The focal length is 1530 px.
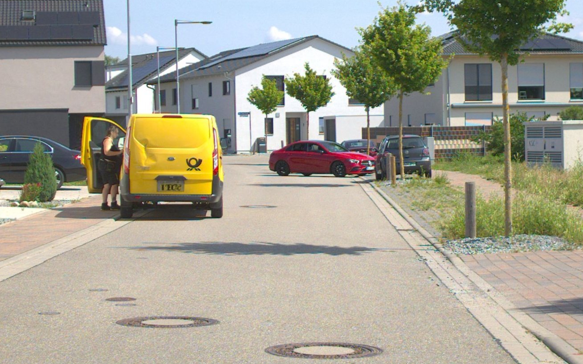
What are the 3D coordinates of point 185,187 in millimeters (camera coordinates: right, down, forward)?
(-1973, 103, 28453)

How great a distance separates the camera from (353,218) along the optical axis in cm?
2911

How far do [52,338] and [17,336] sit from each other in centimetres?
31

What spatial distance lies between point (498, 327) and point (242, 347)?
253cm

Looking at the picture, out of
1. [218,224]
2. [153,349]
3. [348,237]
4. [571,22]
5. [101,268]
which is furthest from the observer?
[218,224]

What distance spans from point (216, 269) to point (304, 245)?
4059 millimetres

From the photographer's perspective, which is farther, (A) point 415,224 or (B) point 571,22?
(A) point 415,224

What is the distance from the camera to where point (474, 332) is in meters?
12.3

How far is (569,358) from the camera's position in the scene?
1085 centimetres

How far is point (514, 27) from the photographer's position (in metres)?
20.7

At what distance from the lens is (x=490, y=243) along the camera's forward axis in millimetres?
21099

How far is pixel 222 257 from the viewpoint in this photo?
1975cm

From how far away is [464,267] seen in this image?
18530 millimetres

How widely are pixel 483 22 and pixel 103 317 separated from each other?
9360mm

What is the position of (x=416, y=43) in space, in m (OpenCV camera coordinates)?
(3.75, -4.11, 45.50)

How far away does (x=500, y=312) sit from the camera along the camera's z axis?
1380cm

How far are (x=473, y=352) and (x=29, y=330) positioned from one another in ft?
11.9

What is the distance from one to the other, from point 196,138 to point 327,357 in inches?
707

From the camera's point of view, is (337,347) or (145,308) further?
(145,308)

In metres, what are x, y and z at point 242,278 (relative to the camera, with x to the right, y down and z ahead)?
(-0.54, 1.07, 16.96)

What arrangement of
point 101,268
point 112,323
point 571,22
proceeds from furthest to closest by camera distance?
point 571,22 > point 101,268 > point 112,323

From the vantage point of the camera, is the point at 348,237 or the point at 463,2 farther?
the point at 348,237

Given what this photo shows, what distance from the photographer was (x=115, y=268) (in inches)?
715
